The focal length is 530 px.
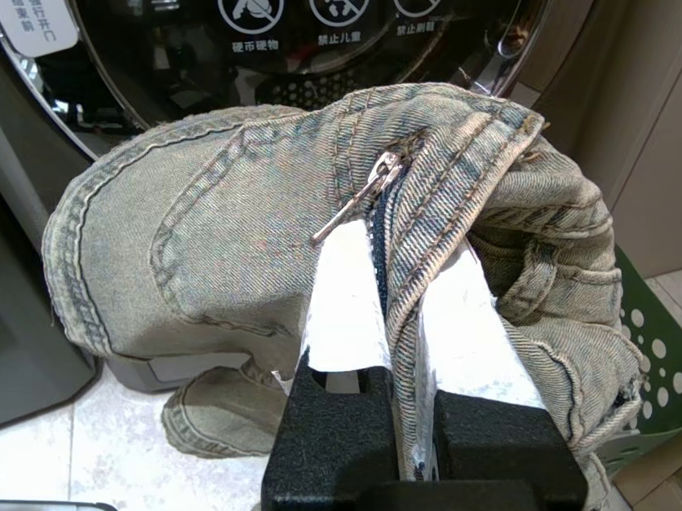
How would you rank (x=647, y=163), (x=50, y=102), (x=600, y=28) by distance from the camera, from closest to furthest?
(x=50, y=102)
(x=600, y=28)
(x=647, y=163)

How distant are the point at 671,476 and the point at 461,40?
55.0 cm

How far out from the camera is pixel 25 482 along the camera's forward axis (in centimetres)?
71.0

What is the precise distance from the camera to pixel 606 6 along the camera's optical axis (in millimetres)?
518

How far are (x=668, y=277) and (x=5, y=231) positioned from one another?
1.043 metres

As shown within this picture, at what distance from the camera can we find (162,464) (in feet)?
2.398

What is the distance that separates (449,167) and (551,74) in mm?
512

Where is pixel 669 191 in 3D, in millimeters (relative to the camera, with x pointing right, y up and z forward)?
(476, 94, 752)

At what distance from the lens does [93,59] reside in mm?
410

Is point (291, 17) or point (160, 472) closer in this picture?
point (291, 17)

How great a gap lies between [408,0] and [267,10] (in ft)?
0.409

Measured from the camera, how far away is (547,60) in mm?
539

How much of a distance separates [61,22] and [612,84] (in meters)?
0.567

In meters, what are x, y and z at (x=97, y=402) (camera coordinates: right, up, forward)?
(-0.362, -0.218, 0.790)

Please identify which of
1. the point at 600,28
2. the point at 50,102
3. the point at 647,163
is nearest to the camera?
the point at 50,102

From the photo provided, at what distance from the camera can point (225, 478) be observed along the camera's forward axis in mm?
720

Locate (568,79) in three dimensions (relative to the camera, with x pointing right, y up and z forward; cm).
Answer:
(25.0, 19.4, 57.1)

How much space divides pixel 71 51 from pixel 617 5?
20.12 inches

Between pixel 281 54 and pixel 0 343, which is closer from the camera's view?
pixel 281 54

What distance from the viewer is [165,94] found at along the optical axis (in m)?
0.456

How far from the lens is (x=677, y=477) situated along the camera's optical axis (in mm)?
604

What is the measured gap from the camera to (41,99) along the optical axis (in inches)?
16.77

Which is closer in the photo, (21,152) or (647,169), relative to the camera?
(21,152)
